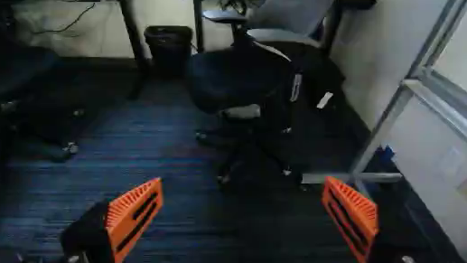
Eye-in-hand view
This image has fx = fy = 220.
camera depth of the bin at (x=169, y=45) - 1.74 meters
the bin at (x=169, y=45) width, estimated - 0.32 meters
